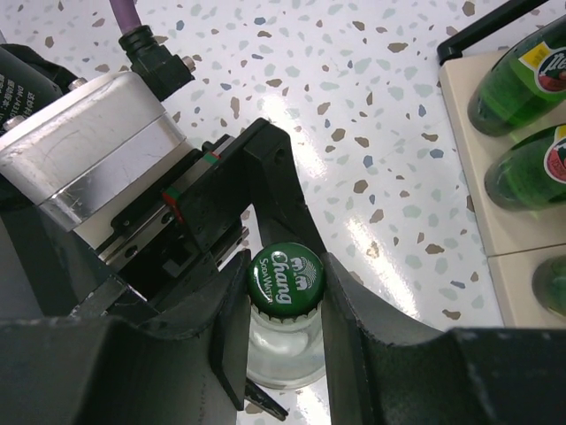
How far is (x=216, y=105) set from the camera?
45.9 cm

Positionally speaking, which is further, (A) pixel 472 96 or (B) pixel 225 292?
(A) pixel 472 96

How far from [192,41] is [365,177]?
0.306 m

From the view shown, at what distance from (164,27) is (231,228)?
41.1 cm

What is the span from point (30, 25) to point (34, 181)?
615 millimetres

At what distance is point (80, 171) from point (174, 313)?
4.2cm

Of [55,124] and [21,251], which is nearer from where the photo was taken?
[55,124]

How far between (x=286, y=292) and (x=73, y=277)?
425 mm

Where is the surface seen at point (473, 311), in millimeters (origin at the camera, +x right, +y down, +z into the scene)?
(204, 103, 383)

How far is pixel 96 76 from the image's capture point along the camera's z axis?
0.489m

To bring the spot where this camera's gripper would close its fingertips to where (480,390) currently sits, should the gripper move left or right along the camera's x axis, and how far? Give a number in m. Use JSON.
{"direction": "right", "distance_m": 0.018}

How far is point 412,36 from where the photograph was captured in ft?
1.450

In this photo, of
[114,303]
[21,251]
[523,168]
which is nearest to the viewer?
[114,303]

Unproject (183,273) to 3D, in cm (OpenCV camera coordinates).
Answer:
(-5.3, 2.7, 17.2)

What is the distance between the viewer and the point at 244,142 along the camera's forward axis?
0.158 metres

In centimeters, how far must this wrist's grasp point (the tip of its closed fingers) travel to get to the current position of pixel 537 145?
26.2

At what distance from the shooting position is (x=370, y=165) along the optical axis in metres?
0.422

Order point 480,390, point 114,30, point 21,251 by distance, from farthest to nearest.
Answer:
1. point 114,30
2. point 21,251
3. point 480,390

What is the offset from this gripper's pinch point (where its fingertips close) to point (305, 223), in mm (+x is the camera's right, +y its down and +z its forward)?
(10, -15, 39)

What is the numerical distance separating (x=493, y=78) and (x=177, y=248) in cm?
33.3

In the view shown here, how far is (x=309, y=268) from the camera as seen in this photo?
12.0 centimetres

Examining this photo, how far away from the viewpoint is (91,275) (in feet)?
1.429

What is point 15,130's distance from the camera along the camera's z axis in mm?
80

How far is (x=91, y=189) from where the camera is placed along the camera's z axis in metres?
0.087

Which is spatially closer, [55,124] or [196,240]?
[55,124]

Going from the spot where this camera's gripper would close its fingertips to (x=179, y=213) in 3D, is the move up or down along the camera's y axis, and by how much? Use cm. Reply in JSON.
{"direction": "up", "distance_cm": 2.0}

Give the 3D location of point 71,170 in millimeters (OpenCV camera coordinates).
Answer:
(-53, -11, 83)
